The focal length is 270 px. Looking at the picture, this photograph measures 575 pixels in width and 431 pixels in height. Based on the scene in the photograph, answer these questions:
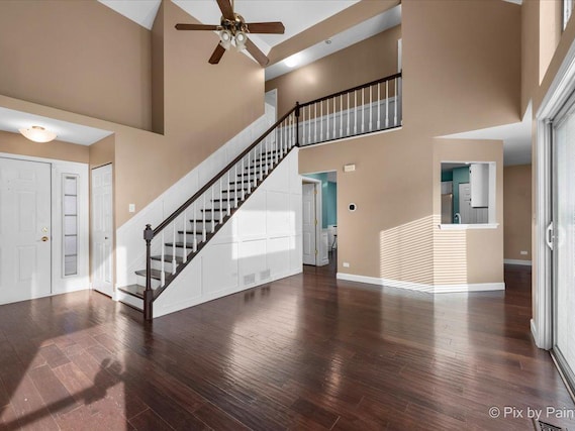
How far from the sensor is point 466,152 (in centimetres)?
464

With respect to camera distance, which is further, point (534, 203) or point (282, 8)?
point (282, 8)

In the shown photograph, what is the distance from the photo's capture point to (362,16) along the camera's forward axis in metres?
5.59

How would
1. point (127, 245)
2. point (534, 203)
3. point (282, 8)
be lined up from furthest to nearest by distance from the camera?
point (282, 8), point (127, 245), point (534, 203)

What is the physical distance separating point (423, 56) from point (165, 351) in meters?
5.67

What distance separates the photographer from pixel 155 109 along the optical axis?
5.02 meters

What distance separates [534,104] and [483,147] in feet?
6.43

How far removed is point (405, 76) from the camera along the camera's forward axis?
15.6ft

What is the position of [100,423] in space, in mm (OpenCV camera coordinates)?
(-1211, 1347, 1731)

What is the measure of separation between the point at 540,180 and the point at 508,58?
8.13 ft

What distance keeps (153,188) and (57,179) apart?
1645 mm

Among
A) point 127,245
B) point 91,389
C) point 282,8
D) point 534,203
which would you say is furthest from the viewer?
point 282,8

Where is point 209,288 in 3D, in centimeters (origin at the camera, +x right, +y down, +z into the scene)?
(-121, 113, 417)

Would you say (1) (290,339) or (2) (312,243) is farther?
(2) (312,243)

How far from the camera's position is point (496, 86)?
4010 millimetres

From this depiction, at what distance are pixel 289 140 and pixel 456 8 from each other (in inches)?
149

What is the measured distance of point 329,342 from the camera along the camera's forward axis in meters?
2.82

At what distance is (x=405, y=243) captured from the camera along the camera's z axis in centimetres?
482

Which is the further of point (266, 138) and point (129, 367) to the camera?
point (266, 138)

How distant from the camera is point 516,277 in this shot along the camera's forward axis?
18.5ft

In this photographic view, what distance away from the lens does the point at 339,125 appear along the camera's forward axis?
6.92m

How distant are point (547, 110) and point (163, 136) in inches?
203

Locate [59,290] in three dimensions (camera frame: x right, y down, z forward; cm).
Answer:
(-392, 128, 457)
